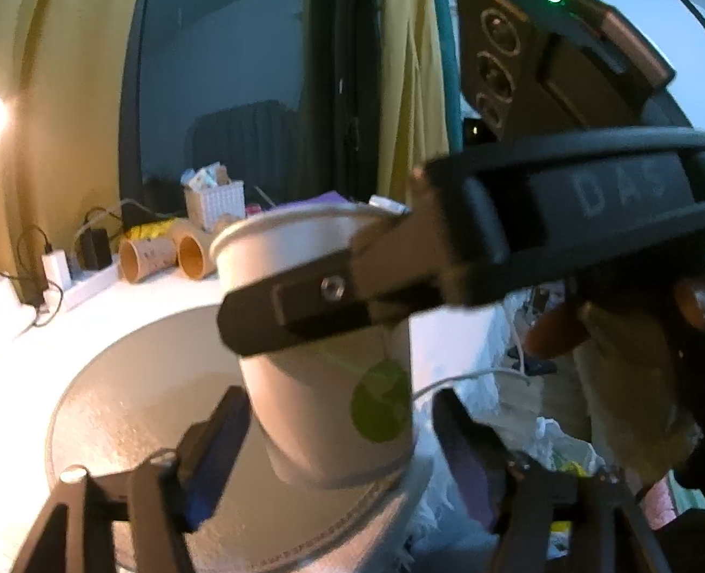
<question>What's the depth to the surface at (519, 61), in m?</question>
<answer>Estimated at 0.081 m.</answer>
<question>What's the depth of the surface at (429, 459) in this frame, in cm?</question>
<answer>Close to 18.9 cm.</answer>
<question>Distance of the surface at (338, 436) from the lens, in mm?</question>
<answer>That's 86 mm.</answer>
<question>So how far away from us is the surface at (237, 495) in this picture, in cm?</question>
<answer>It's roughly 15.4 cm from the lens.</answer>
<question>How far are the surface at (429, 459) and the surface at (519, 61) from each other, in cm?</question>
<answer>21.5 cm</answer>
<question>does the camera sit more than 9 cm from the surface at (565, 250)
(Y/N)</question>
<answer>N</answer>
